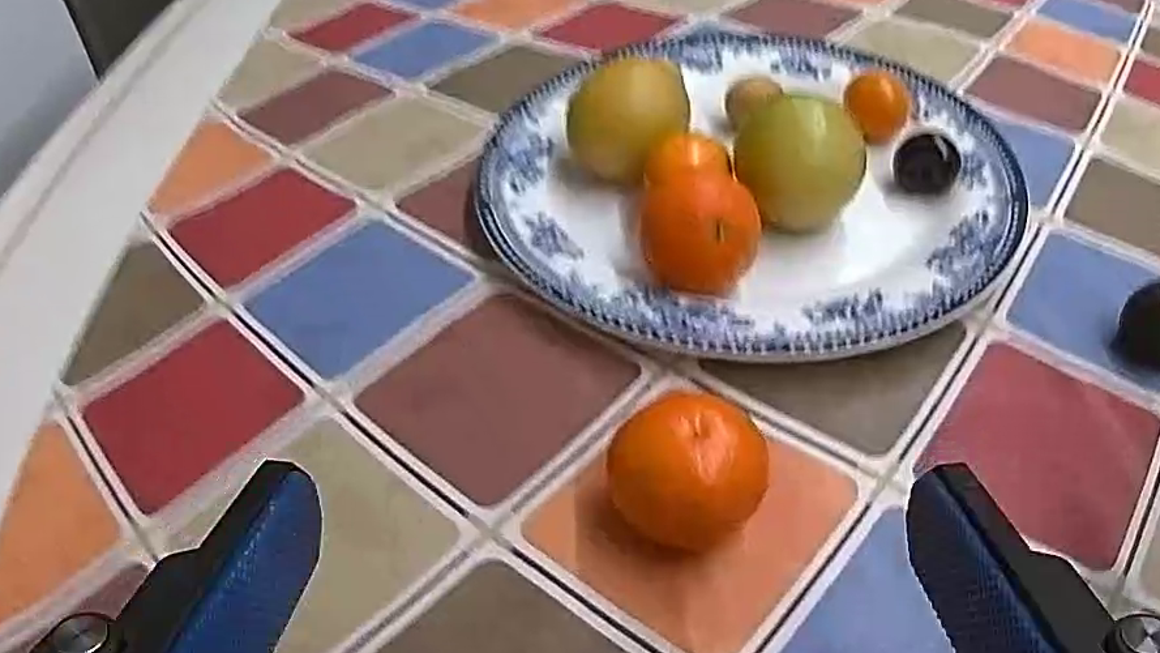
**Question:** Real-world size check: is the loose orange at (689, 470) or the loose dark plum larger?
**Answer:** The loose orange.

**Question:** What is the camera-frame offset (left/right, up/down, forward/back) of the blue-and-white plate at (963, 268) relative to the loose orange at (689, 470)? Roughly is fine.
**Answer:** Right by 10 cm, up by 5 cm, forward by 8 cm.

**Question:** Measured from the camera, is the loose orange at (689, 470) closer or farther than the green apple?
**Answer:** Closer.

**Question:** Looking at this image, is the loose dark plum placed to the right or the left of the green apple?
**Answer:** Right.

